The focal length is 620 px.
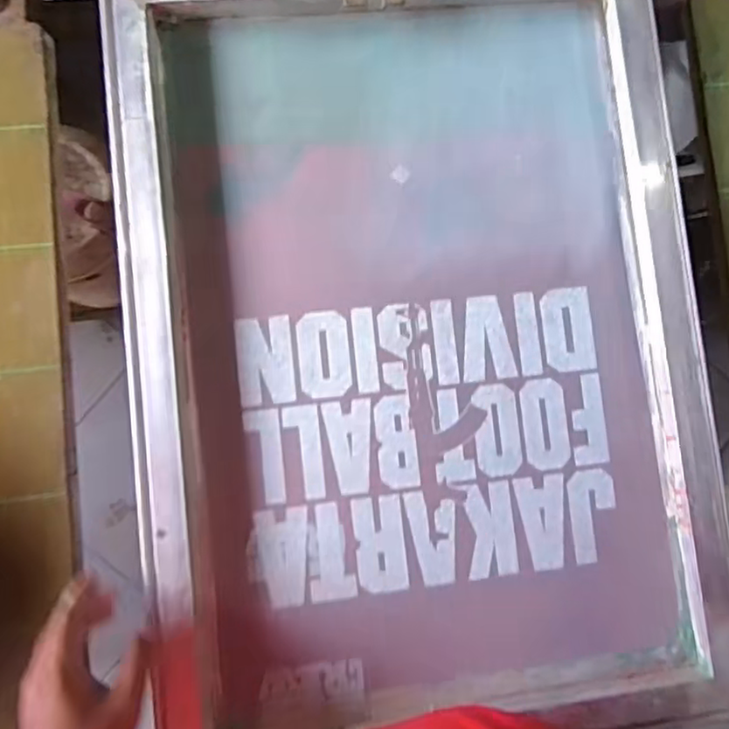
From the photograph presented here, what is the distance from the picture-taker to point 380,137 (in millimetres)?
542

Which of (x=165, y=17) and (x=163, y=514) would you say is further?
(x=165, y=17)

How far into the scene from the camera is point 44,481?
0.53 meters

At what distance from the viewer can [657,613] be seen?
19.92 inches

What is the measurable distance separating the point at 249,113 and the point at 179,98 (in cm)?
6.5

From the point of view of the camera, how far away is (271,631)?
518 millimetres

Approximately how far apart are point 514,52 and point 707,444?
385 mm

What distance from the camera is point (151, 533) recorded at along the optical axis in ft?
1.65

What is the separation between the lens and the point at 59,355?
542 millimetres

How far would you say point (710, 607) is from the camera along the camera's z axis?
48.2cm

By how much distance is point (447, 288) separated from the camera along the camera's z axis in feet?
1.76

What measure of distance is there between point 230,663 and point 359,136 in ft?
1.45

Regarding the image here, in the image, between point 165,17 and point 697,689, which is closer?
point 697,689

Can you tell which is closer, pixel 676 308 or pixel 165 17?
pixel 676 308

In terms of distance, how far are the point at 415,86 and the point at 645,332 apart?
295 millimetres

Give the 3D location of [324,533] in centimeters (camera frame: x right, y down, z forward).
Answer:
(-3.0, 13.9, 52.3)

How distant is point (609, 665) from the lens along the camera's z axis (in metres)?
0.49

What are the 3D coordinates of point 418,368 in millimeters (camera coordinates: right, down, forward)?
(48, 3, 530)

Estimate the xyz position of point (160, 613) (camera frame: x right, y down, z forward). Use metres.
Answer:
(-0.150, 0.187, 0.495)

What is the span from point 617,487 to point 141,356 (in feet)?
1.33

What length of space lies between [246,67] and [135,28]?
0.303ft
